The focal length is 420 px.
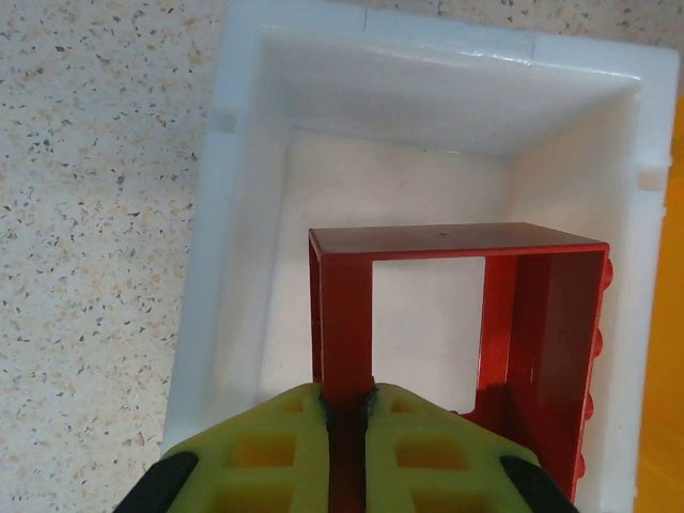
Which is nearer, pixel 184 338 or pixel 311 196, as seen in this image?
pixel 184 338

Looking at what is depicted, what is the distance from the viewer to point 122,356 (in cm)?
18.0

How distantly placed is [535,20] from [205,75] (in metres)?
0.152

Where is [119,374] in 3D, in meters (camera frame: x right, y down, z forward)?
(-0.097, 0.052, 0.180)

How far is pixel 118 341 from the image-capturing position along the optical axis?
0.180 m

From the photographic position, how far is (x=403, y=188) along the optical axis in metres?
0.184

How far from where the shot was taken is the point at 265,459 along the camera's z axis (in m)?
0.070

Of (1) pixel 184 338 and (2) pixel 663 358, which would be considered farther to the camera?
(2) pixel 663 358

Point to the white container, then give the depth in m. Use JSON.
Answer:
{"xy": [245, 215], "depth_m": 0.120}

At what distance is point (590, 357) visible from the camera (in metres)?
0.091

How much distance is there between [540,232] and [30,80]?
21.7cm

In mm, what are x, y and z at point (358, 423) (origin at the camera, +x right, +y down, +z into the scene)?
(3, 33, 81)

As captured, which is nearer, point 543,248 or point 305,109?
point 543,248

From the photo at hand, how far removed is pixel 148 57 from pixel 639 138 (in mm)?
191

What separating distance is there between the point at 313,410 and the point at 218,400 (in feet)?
0.190

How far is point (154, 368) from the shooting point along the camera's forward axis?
18.0 centimetres

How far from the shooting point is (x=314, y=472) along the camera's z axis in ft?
0.188

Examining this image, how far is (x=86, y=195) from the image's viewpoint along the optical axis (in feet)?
0.598
